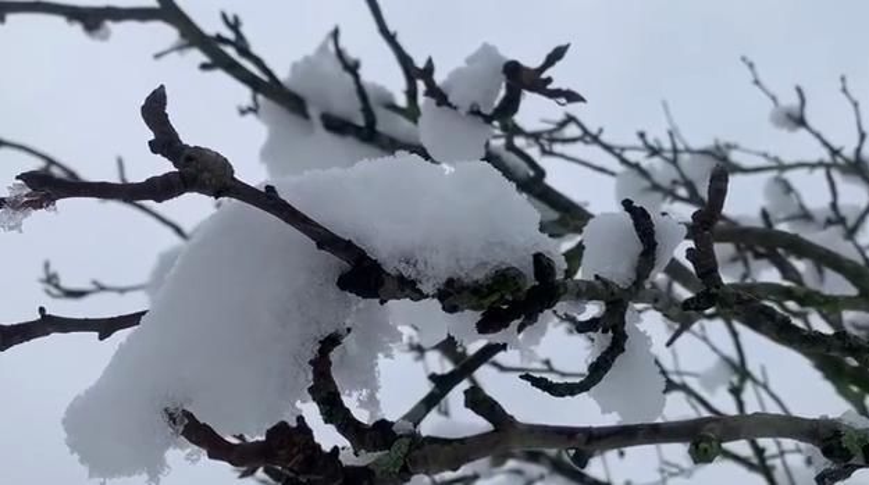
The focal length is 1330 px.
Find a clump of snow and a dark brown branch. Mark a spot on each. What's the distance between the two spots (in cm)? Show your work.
Clump of snow: pixel (289, 300), depth ≈ 43.8 cm
Dark brown branch: pixel (624, 438), depth ≈ 42.9 cm
Difference across the image ≈ 11.8 cm
Depth difference = 43.8 - 42.9 = 0.9 cm
Distance = sqrt(difference across the image^2 + depth difference^2) = sqrt(11.8^2 + 0.9^2) = 11.8 cm
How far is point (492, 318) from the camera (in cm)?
44.3
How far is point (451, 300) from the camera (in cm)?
43.7
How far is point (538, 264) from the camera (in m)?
0.442
